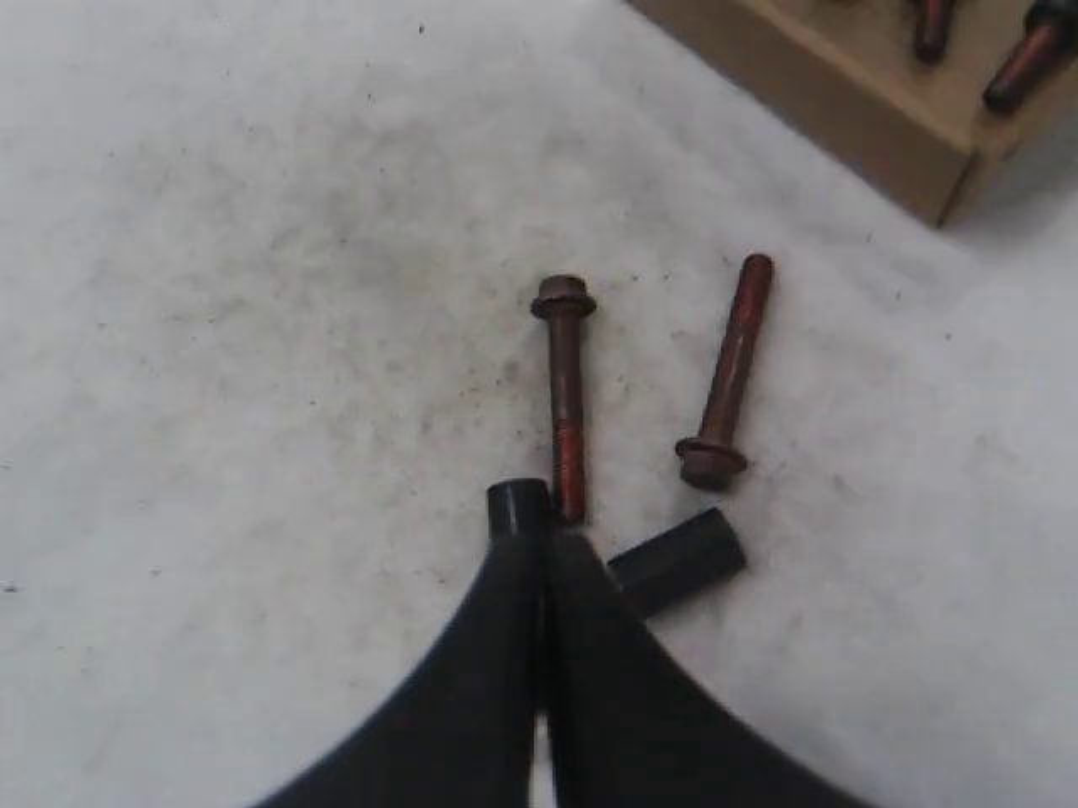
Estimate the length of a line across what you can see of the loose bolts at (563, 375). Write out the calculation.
Actual span ≈ 7.4 cm
Edge pixels: (563, 275), (563, 522)
Span in pixels = 522 − 275 = 247 px
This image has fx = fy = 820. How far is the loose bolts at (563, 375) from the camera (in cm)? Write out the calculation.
Distance from the camera = focal length × actual span / span in pixels = 820 × 7.4 / 247 = 24.6 cm
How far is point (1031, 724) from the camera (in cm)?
20.4
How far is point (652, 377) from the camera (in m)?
0.248
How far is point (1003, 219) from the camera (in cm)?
25.1
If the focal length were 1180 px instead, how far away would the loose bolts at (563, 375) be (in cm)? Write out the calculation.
Distance from the camera = focal length × actual span / span in pixels = 1180 × 7.4 / 247 = 35.4 cm
